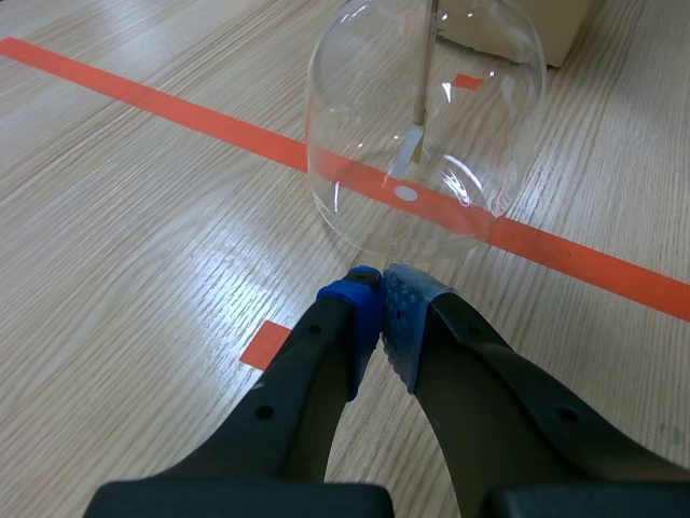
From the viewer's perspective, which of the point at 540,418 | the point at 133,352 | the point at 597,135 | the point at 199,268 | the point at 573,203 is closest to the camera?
the point at 540,418

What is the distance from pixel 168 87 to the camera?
27.2 centimetres

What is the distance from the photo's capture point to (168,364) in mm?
164

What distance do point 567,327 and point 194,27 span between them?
12.79 inches

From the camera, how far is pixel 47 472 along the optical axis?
0.465ft

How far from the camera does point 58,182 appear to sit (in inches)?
8.74

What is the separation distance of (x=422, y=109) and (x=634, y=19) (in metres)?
0.273

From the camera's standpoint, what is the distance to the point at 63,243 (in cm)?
19.9

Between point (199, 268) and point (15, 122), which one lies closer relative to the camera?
point (199, 268)

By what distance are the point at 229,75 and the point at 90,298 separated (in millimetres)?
175

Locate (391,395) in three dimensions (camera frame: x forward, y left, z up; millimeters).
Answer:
(156, -16, -47)

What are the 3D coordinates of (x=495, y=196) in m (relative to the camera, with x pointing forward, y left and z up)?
(0.214, -0.075, 0.036)

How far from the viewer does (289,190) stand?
21.8 centimetres

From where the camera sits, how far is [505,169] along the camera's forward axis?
226mm

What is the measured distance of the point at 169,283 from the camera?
0.186 meters

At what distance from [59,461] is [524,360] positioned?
0.506ft

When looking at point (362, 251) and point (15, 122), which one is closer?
point (362, 251)

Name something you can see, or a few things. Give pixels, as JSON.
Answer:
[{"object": "metal rod", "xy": [427, 63]}, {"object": "pale leaf", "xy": [406, 152]}]
